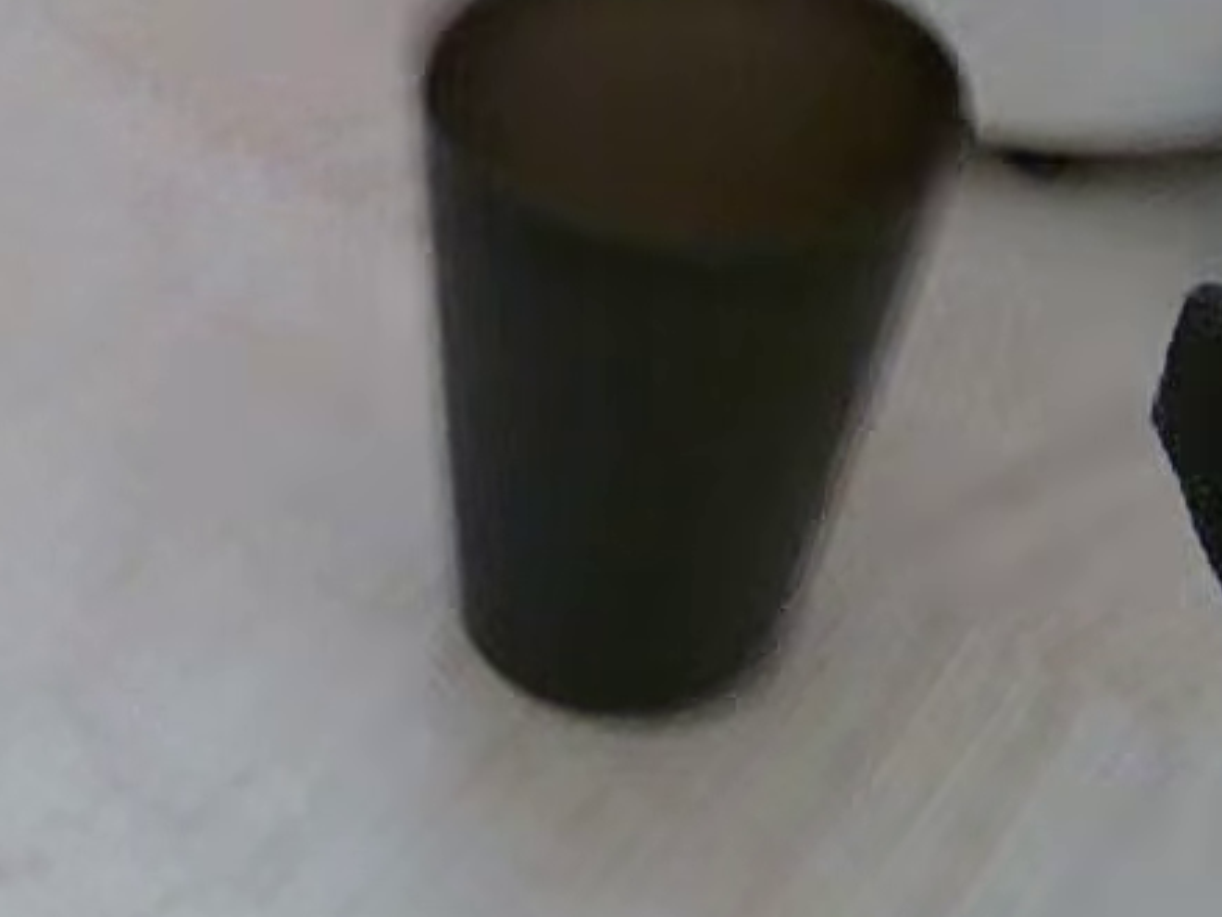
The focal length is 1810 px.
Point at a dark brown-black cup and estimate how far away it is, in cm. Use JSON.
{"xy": [687, 95], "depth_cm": 29.2}
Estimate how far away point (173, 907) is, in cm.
31.7
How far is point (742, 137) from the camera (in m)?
0.287
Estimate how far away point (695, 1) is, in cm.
29.6
